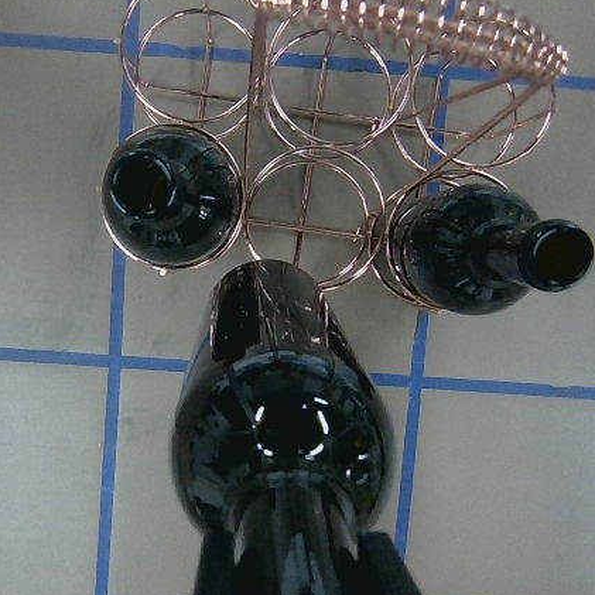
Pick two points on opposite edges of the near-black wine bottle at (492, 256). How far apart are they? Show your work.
Real size ≈ 6.7 cm
Endpoints: (471, 185), (508, 305)
Size in the image = √((508 - 471)² + (305 - 185)²) = 126 px
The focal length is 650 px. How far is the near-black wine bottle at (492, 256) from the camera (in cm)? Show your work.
Distance from the camera = focal length · real size / size in the image = 650 · 6.7 / 126 = 34.6 cm
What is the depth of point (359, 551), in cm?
14.6
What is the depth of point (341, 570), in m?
0.138
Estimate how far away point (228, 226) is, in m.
0.348
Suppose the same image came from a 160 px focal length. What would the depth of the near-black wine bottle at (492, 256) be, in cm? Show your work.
Distance from the camera = focal length · real size / size in the image = 160 · 6.7 / 126 = 8.5 cm
